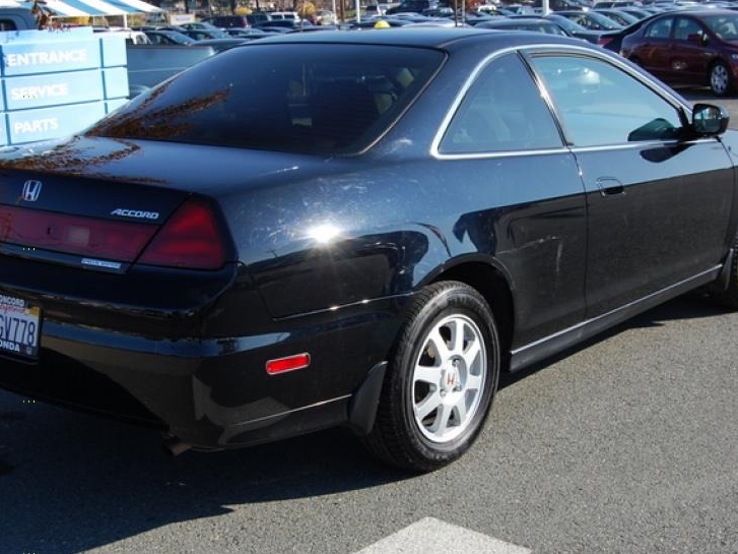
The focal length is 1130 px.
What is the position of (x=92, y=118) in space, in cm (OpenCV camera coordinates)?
(-216, -124, 884)

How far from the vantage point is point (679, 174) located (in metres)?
5.55

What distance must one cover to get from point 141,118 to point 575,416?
7.29ft

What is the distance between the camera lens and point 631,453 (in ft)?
14.5

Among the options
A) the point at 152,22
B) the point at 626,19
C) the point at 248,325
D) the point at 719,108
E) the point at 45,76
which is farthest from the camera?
the point at 152,22

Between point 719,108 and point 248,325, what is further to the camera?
point 719,108

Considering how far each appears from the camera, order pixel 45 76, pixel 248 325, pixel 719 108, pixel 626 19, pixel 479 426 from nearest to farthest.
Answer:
pixel 248 325 → pixel 479 426 → pixel 719 108 → pixel 45 76 → pixel 626 19

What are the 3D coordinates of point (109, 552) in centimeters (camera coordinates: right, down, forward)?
(-83, 88, 361)

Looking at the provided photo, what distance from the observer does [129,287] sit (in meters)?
3.56

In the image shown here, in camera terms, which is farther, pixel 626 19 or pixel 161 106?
pixel 626 19

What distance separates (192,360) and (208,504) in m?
0.76

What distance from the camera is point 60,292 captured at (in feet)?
12.1

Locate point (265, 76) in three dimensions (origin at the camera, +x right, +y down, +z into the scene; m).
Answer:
(-0.43, -0.83, 4.72)

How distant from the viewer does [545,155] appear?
478cm

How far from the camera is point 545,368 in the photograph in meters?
5.51

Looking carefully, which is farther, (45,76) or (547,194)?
(45,76)

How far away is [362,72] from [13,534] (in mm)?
2206

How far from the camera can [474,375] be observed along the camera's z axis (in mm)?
4369

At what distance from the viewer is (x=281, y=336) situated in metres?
3.61

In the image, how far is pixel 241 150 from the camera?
13.6ft

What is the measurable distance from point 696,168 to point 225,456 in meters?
2.82

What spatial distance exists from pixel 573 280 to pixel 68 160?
2.14 m

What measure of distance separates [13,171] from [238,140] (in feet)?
2.72
